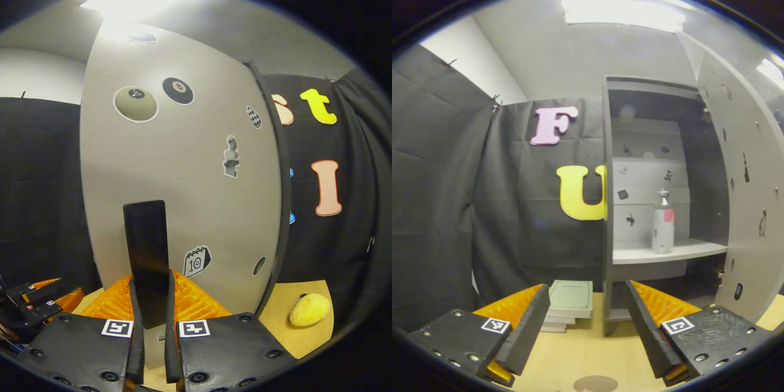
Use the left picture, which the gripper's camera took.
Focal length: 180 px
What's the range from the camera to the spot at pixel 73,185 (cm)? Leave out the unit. 56.0
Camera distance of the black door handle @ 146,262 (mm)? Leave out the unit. 120
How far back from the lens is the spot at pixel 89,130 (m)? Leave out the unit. 0.111
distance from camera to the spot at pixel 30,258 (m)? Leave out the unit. 0.404
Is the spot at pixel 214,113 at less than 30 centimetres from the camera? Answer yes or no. yes
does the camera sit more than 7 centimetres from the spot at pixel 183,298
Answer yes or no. yes
